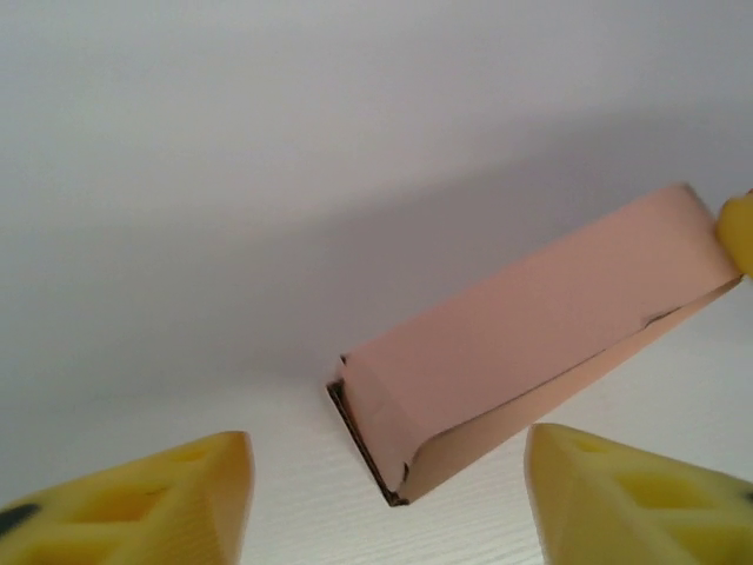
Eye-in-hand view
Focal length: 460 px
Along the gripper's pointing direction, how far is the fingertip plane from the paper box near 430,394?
1.0 in

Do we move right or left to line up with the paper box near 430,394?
Right

